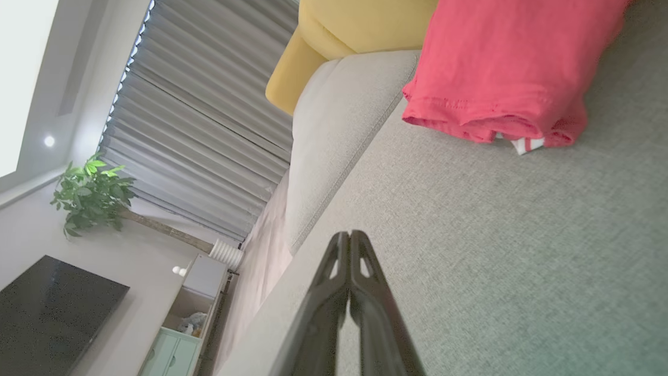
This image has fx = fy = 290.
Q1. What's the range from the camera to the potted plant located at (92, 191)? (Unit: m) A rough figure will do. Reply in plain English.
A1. The distance between the lens and the potted plant located at (92, 191) is 2.9m.

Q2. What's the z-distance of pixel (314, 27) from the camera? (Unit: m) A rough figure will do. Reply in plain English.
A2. The z-distance from the camera to pixel (314, 27) is 1.6m.

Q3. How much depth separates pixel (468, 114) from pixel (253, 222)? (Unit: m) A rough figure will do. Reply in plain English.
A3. Behind pixel (468, 114), at a greater camera distance, sits pixel (253, 222), by 3.9m.

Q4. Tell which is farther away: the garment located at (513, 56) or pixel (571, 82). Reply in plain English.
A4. From the camera's viewpoint, the farther of the garment located at (513, 56) and pixel (571, 82) is the garment located at (513, 56).

